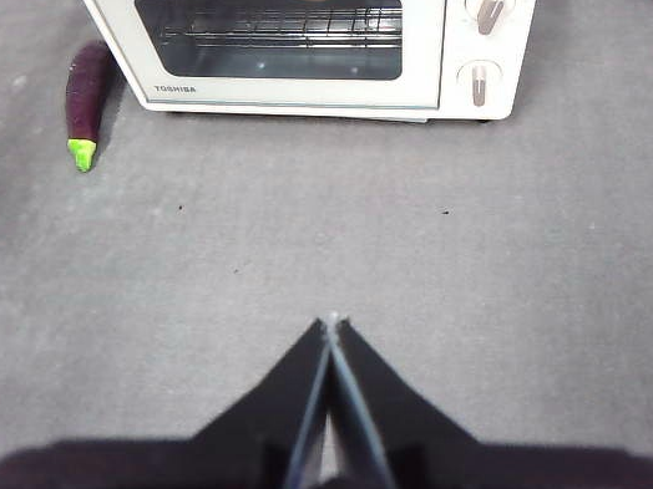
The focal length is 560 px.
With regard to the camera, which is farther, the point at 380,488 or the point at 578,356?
the point at 578,356

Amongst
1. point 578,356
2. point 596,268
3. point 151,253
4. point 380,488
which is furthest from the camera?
point 151,253

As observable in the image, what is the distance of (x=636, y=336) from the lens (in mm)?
426

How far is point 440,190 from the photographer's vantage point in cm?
51.3

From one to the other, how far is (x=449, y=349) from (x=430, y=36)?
9.80 inches

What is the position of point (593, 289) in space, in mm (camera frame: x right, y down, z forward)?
(213, 36, 449)

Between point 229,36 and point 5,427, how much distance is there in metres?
0.368

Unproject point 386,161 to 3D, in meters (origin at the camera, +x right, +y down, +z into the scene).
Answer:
(0.058, -0.081, 0.538)

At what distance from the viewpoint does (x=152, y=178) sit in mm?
555

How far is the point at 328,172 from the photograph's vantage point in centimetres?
53.8

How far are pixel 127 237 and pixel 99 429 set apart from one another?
17.2cm

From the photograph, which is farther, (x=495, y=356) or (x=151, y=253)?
(x=151, y=253)

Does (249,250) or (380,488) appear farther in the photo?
(249,250)

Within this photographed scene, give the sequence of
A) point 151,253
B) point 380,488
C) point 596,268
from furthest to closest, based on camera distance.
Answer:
point 151,253 > point 596,268 > point 380,488

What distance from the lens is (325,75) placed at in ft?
1.653

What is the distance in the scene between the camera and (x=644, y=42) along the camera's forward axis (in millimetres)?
581

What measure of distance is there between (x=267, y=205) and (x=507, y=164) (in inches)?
8.98

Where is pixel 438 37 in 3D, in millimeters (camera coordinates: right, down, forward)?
(90, -167, 446)

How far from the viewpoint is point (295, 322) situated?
1.511 ft

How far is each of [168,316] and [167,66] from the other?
9.11 inches

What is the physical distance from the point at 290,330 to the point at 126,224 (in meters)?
0.195

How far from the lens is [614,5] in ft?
2.020

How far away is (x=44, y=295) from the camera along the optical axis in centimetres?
49.7
